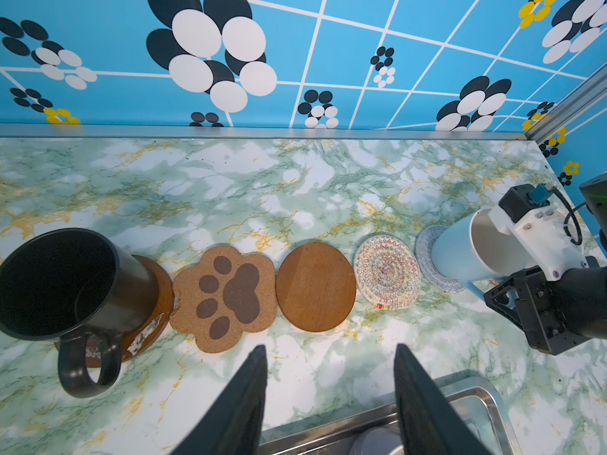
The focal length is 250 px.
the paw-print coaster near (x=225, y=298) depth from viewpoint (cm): 33.1
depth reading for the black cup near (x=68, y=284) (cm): 27.8
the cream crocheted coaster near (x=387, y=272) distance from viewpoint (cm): 37.2
